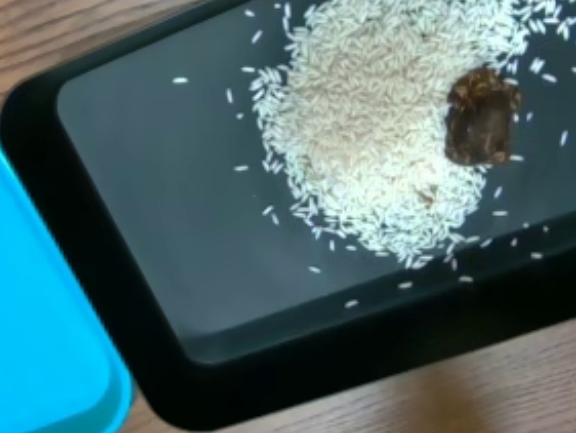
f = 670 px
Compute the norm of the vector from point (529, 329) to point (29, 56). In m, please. About 0.263 metres
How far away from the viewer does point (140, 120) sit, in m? About 0.308 metres
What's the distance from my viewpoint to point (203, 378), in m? About 0.358 metres
